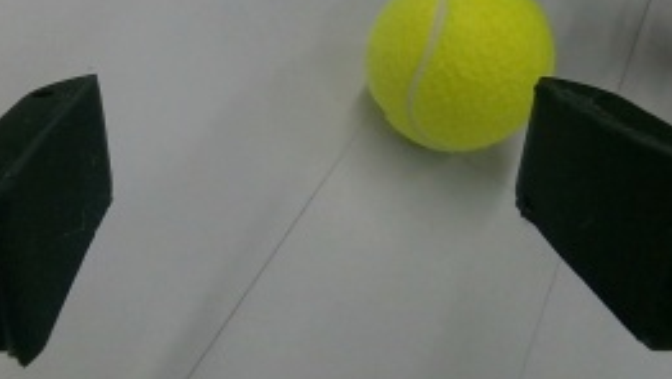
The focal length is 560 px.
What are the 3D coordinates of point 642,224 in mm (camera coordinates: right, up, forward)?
(43, -5, 83)

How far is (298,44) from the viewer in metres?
0.241

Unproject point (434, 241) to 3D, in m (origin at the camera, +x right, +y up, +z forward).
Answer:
(0.036, -0.019, 0.214)

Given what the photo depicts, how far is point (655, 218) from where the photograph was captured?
8.1cm

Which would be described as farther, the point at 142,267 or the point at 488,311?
the point at 488,311

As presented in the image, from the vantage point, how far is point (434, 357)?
0.193 m

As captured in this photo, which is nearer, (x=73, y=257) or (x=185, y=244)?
(x=73, y=257)

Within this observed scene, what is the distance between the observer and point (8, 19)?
206 mm

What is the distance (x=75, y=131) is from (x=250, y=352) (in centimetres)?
10.8

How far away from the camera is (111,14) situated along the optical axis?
0.220 metres

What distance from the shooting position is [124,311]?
0.170 m

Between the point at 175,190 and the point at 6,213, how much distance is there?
126 mm

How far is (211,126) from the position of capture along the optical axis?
0.687 ft

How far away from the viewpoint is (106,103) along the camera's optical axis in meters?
0.201

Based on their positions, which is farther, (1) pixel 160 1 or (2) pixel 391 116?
(1) pixel 160 1

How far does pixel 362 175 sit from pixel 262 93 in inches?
2.06

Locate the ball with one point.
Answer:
(460,57)

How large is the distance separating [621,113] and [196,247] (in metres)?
0.136
